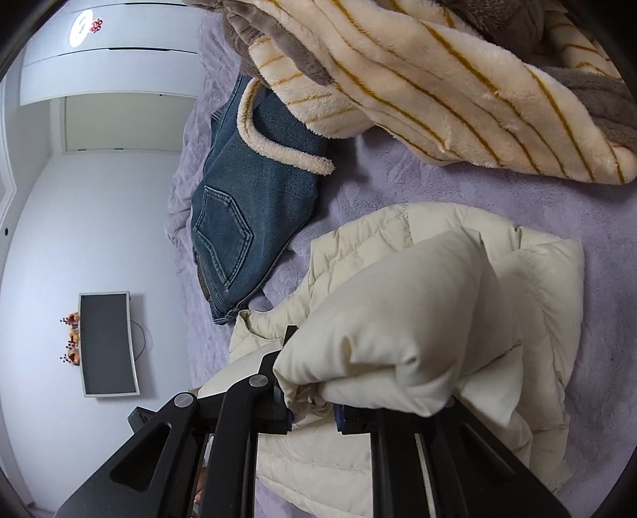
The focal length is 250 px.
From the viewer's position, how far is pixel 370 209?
0.657 feet

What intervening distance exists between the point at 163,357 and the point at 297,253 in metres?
1.70

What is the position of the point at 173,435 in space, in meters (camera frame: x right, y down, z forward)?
(-0.038, 0.045, 0.048)

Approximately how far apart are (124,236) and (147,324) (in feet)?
2.61

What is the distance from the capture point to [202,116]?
1.897 feet

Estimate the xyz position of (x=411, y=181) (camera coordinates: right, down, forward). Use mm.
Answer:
(75, -69, 167)

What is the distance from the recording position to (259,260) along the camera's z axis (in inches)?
12.07

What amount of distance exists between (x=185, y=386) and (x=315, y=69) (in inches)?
74.25

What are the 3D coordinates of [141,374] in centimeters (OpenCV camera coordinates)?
(-119.8, 71.9, 128.4)

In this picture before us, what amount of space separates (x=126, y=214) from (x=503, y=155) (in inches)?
96.08

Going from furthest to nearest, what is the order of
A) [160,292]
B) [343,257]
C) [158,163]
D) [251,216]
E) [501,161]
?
[158,163]
[160,292]
[251,216]
[343,257]
[501,161]

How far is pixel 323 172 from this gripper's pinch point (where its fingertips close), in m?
0.14

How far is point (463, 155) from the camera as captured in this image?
10.1 cm

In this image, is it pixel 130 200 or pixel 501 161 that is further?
pixel 130 200

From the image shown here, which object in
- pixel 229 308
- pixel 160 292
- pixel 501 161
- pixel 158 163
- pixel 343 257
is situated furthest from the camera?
pixel 158 163

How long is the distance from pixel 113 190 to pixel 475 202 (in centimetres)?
263.8

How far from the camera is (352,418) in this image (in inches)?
2.57

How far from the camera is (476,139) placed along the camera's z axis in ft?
0.28

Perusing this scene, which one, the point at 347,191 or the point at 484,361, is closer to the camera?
the point at 484,361

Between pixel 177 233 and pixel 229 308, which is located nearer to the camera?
pixel 229 308

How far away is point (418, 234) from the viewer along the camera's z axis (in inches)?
5.74

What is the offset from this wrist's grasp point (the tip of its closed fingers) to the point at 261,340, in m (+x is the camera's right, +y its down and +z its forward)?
(-0.065, 0.050, 0.164)

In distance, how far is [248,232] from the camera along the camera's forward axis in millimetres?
314

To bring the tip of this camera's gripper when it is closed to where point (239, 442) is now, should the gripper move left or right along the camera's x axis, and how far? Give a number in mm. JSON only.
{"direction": "left", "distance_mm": 20}

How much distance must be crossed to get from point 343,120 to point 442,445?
19.1cm

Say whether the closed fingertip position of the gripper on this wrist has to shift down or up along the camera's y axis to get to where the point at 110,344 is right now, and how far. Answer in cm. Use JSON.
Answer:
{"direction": "down", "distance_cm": 46.8}

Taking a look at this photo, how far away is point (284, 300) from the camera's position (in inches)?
10.69
